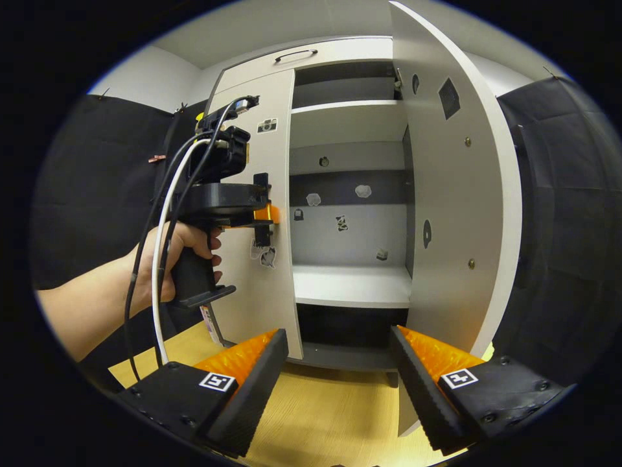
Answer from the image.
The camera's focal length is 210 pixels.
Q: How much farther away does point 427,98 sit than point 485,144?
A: roughly 3.2 inches
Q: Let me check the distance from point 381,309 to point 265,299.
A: roughly 17.8 inches
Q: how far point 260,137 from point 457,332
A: roughly 16.6 inches
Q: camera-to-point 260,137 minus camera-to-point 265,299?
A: roughly -2.5 inches
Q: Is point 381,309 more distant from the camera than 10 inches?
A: yes
